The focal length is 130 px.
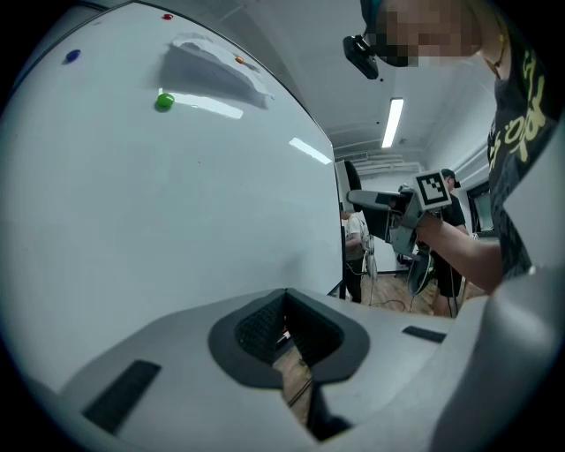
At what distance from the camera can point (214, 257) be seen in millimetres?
188

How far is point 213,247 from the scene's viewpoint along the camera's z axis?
0.19m

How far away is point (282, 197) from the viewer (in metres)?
0.33

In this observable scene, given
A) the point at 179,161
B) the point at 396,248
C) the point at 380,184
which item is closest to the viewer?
the point at 179,161

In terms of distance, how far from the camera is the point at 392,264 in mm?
2924

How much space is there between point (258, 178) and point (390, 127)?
291.4cm

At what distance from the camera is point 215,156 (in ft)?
0.66

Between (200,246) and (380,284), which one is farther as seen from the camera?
(380,284)

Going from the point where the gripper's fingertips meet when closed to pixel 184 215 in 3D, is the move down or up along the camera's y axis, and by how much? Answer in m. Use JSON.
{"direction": "up", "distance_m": 0.068}

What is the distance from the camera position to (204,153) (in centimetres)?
18.5

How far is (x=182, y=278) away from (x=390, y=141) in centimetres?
350.4

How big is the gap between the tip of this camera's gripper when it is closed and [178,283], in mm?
151

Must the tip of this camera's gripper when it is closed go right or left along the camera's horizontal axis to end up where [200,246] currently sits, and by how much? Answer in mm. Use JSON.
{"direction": "left", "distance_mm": 126}

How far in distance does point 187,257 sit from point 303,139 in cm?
53.6

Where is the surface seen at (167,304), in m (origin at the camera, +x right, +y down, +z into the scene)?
(-0.149, 0.101, 0.126)

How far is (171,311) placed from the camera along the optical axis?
0.13 m

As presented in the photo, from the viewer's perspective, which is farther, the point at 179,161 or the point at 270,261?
the point at 270,261

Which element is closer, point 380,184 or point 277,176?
point 277,176

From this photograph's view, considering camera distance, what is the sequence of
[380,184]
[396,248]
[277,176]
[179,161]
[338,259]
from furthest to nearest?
[380,184]
[338,259]
[277,176]
[396,248]
[179,161]

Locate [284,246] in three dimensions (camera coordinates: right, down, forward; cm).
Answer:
(0.7, 4.9, 31.6)

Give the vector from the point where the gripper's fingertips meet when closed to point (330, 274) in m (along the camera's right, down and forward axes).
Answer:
(0.206, 0.156, 0.436)

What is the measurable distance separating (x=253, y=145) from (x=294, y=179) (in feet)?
0.51

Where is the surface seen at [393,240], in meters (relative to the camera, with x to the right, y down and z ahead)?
(0.213, 0.027, 0.210)

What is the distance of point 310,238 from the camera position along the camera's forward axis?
0.42 metres

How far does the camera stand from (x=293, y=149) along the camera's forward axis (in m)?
0.40

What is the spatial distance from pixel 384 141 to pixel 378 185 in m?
1.63

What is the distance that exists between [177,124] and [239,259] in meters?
0.25
